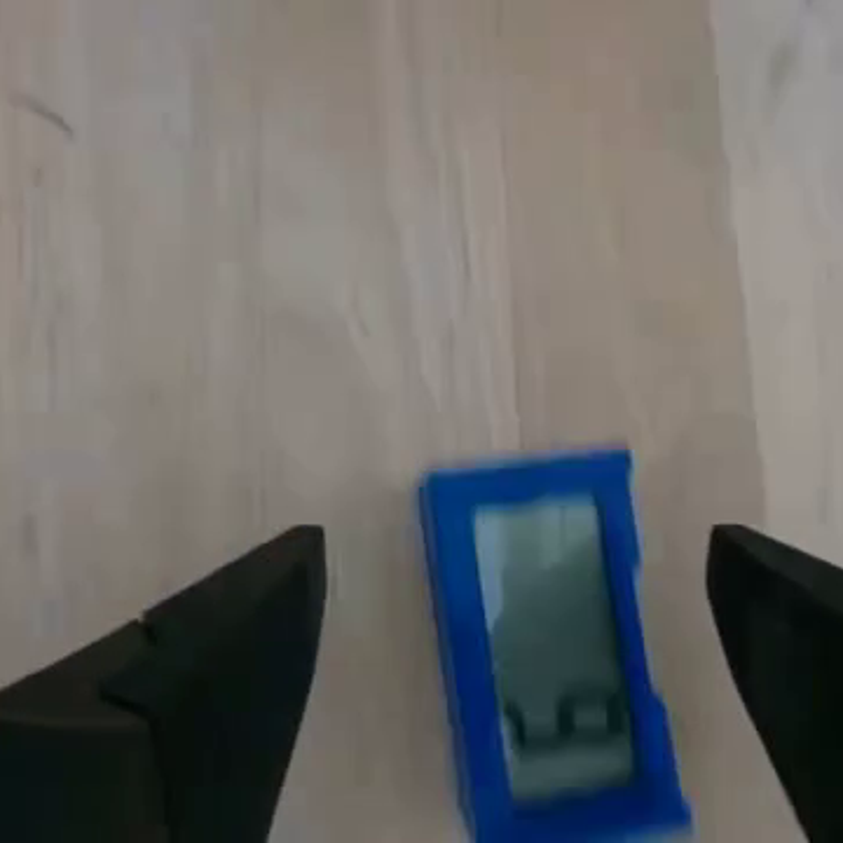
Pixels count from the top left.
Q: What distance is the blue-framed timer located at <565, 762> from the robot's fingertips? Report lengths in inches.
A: About 1.3 in
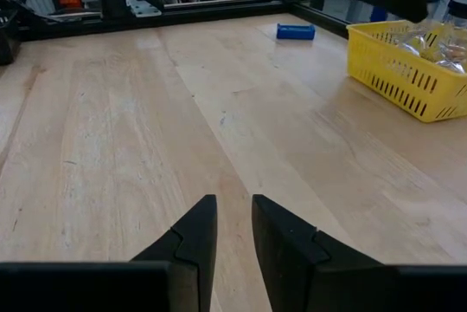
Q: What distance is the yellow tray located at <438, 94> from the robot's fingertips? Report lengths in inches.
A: About 10.0 in
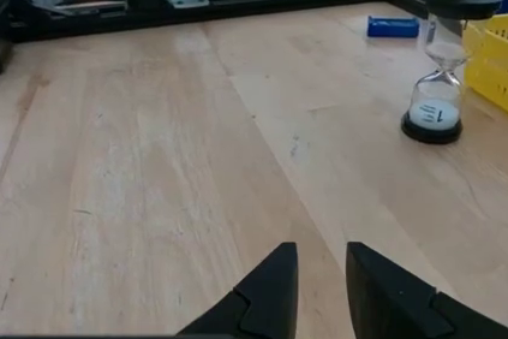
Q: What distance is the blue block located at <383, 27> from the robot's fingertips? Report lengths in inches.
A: About 17.4 in
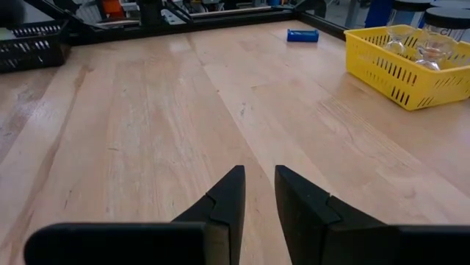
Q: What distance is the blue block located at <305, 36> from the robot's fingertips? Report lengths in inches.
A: About 17.4 in
